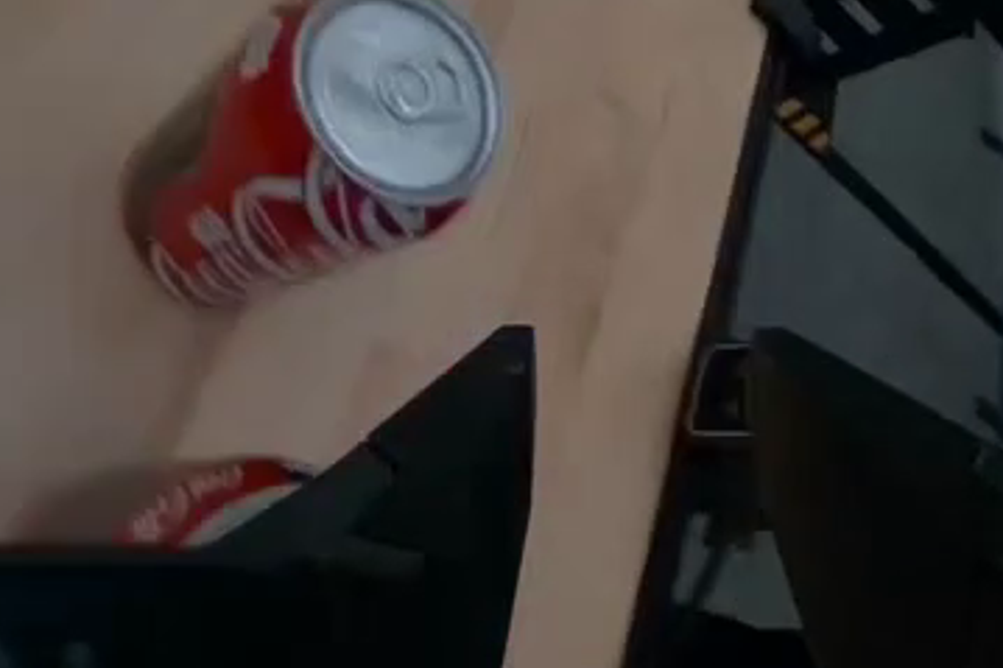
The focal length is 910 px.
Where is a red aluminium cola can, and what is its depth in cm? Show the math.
Position in the image: (319, 155)
Edge pixels: (265, 21), (349, 255)
Apparent size = √((349 - 265)² + (255 - 21)²) = 249 px
Actual size ≈ 5.6 cm
Distance = focal length × actual size / apparent size = 910 × 5.6 / 249 = 20.5 cm
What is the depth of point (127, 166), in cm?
28.3
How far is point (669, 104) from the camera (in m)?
0.456
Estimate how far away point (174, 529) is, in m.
0.162
